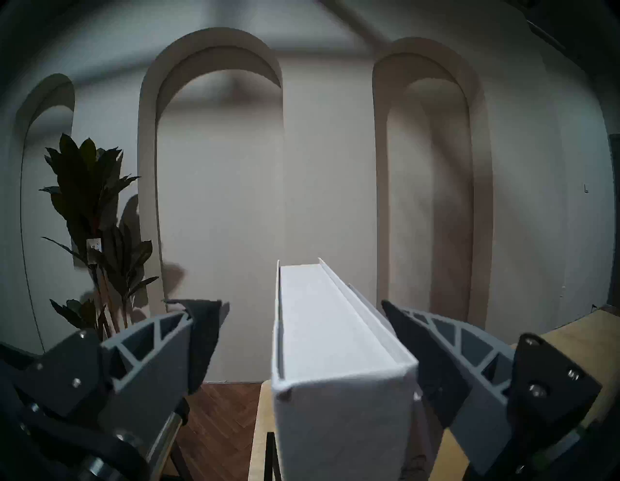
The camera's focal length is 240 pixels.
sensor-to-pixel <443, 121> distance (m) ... 1.5
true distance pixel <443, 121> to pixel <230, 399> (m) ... 2.3
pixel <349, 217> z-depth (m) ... 1.3
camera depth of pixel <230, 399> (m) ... 1.3
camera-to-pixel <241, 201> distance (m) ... 1.4
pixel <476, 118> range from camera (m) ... 1.4
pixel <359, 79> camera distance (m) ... 1.2
